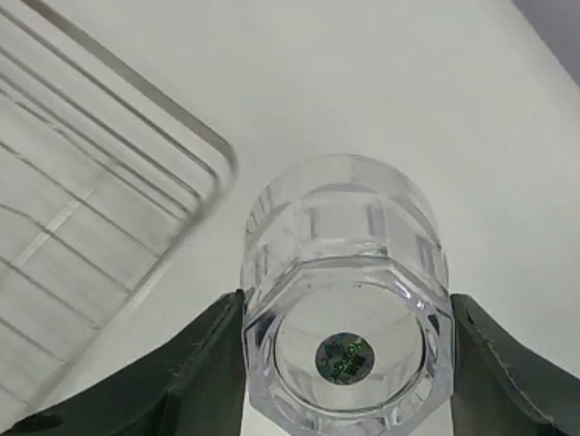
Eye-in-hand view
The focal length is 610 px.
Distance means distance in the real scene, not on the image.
Determine the distance from point column 28, row 430 to point column 44, row 206. No need to be exact. 389 mm.
Determine the distance from point column 23, row 228 to point column 101, row 172. No need to be exact. 66 mm.
Determine the distance from point column 107, row 220 to point column 384, row 67. No need to be exact. 294 mm.
the depth at point column 44, row 206? No need to be exact. 434 mm.
At what distance from the camera does point column 23, row 228 appear? No need to be exact. 425 mm.
Which lies at a shorter distance from the camera: point column 28, row 430 or point column 101, row 172? Point column 28, row 430.
Of point column 178, row 323 and point column 384, row 67, which lies nearer to the camera? Point column 178, row 323.
the depth at point column 107, row 220? No need to be exact. 443 mm.
